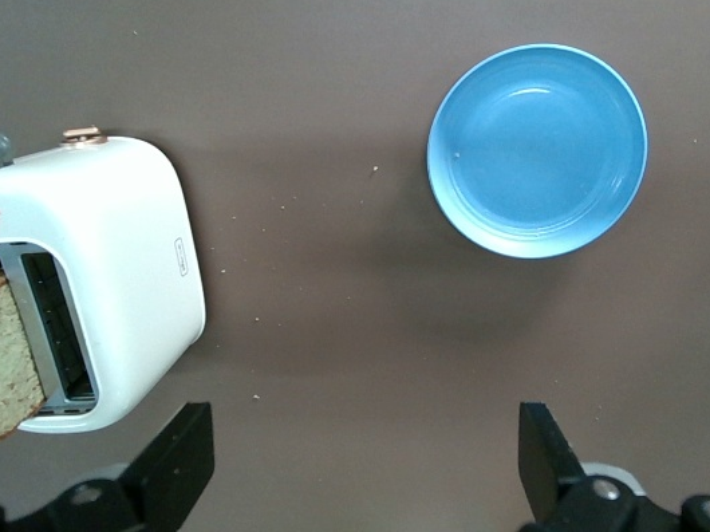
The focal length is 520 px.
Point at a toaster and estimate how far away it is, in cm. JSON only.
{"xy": [82, 220], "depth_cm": 37.7}
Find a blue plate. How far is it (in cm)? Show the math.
Location: (537, 150)
Endpoints: (428, 151), (646, 151)
Size in pixels = 646 - 428 = 218 px
Actual size: about 19.7 cm
Depth = focal length * actual size / size in pixels = 520 * 19.7 / 218 = 47.0 cm
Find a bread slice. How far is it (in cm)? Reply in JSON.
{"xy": [4, 387], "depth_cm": 38.1}
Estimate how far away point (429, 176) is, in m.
0.484
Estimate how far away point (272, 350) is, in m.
0.579
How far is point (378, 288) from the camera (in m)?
0.549
